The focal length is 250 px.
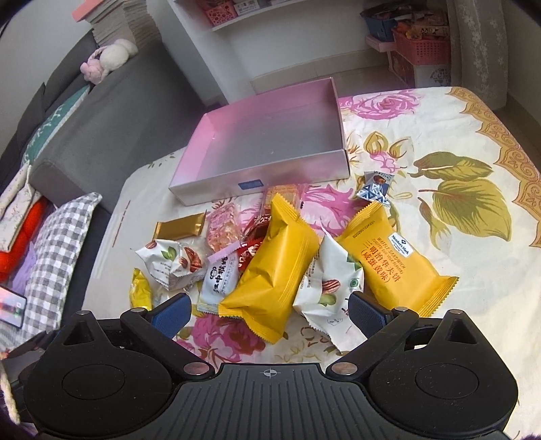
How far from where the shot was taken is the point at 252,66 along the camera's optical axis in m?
1.038

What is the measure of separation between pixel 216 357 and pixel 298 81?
1.251m

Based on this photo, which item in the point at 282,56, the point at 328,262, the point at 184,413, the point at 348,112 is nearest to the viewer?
the point at 184,413

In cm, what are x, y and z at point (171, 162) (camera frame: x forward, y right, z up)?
(46.9, -20.2, 14.4)

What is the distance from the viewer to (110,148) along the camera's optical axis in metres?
0.574

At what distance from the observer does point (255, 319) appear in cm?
20.4

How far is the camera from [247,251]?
256 mm

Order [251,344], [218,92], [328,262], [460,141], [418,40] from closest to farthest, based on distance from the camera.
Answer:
[328,262]
[251,344]
[460,141]
[418,40]
[218,92]

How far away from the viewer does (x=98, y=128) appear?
529 mm

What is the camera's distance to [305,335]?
8.53 inches

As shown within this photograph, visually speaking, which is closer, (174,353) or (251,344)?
(174,353)

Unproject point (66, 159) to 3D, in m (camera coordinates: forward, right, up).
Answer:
(0.438, -0.489, 0.176)

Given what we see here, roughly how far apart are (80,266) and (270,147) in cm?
46.5

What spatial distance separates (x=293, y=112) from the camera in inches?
15.86

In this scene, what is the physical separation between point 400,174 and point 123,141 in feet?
2.361

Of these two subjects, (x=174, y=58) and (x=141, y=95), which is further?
(x=174, y=58)

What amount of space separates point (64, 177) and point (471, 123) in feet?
2.684

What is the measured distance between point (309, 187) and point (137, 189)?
36.9 centimetres

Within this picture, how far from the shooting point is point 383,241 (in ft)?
0.641

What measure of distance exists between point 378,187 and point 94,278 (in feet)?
1.622

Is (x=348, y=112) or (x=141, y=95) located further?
(x=141, y=95)

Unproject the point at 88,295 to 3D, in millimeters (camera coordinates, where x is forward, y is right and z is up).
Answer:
(377, -345, -117)

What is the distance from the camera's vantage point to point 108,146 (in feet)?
1.858
